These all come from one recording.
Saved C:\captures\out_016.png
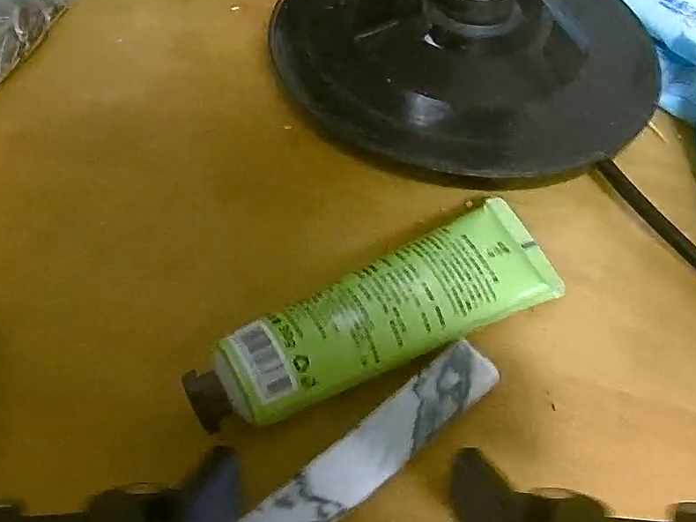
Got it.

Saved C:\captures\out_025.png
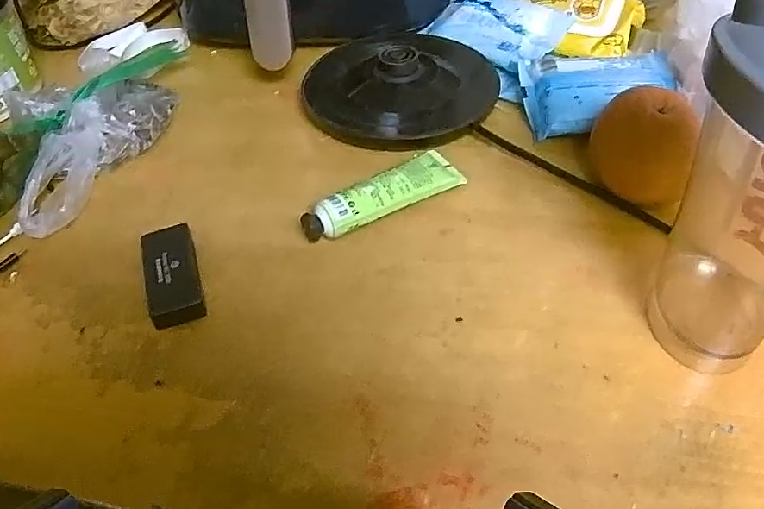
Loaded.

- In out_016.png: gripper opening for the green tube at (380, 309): 2.8 centimetres
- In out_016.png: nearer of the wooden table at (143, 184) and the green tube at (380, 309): The green tube
